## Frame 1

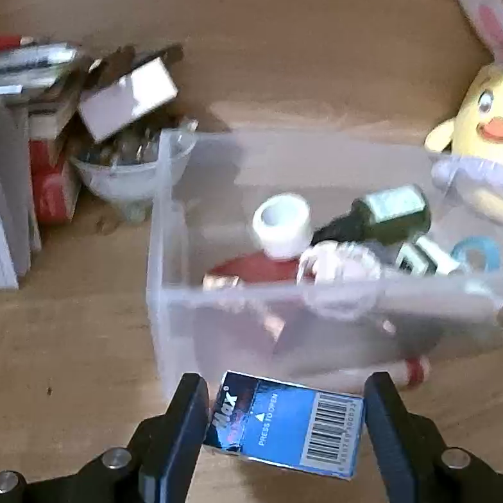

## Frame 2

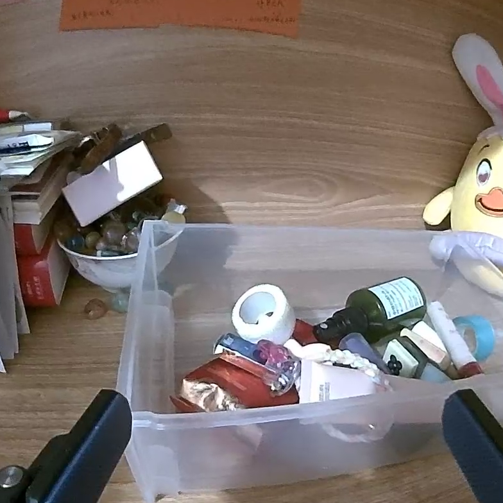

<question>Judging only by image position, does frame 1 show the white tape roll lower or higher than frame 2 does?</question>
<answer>higher</answer>
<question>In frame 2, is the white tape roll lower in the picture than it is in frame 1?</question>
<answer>yes</answer>
